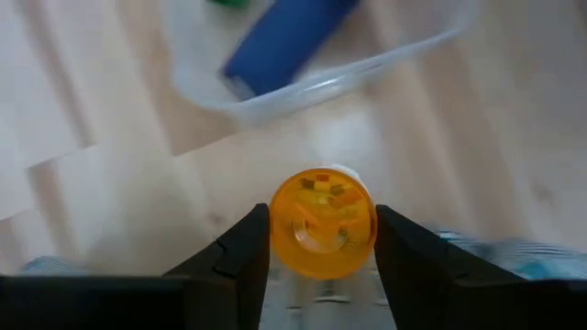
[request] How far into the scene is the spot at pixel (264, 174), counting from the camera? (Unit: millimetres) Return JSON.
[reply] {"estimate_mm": 203}
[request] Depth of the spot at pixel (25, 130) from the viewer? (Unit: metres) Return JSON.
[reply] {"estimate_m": 0.193}
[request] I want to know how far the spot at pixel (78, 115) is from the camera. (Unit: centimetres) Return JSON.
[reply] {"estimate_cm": 19.6}
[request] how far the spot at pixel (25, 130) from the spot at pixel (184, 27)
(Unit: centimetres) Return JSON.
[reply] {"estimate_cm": 12.4}
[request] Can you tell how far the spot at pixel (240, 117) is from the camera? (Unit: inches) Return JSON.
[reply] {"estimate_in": 8.0}
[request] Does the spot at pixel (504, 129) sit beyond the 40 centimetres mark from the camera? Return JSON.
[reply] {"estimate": false}
